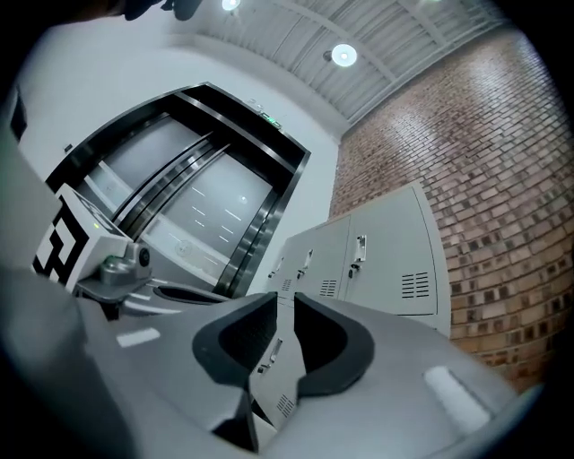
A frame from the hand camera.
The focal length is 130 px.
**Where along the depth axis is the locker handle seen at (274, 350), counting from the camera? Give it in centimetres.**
46.2cm

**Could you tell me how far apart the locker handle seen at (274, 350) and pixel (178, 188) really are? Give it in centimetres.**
132.4cm

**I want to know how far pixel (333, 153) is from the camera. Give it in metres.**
2.434m

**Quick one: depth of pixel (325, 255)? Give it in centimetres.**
60.5cm

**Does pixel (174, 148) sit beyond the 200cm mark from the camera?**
Nope

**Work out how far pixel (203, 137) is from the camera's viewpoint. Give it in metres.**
1.109m

